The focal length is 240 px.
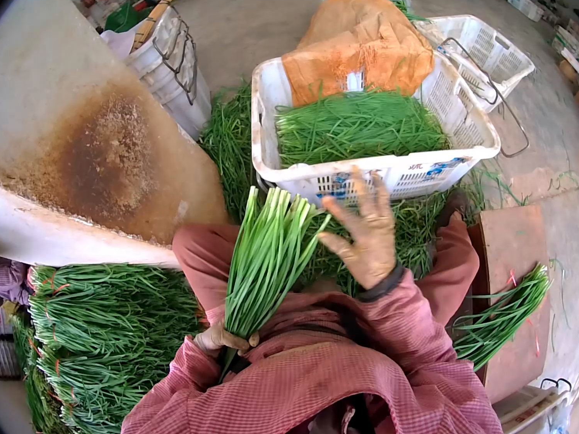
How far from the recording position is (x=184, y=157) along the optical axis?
2.058ft

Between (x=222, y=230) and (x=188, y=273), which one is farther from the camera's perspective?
(x=222, y=230)

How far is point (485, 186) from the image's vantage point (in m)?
0.76

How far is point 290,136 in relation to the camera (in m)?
0.80

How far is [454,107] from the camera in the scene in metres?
0.60

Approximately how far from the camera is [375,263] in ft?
0.89

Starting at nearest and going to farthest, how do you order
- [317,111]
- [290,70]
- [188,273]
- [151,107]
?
[188,273] → [151,107] → [290,70] → [317,111]

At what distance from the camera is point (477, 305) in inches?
21.68

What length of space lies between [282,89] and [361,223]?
683mm

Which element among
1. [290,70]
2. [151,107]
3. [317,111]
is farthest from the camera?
[317,111]

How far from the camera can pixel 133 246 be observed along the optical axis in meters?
0.42

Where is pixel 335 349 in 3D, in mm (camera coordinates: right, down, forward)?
(54, 160, 252)

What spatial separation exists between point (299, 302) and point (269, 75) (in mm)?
703

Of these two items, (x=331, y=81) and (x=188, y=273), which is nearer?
(x=188, y=273)

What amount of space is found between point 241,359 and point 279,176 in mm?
378

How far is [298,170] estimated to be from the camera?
0.51 m

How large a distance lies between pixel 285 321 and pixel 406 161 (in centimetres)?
43.9

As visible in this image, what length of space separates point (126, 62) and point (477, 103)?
43.54 inches

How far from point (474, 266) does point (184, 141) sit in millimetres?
820

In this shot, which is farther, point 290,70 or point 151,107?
point 290,70

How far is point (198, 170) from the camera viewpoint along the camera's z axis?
0.70m

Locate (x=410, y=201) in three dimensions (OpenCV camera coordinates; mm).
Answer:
(447, -58, 797)

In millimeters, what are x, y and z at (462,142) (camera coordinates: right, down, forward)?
(576, -255, 608)
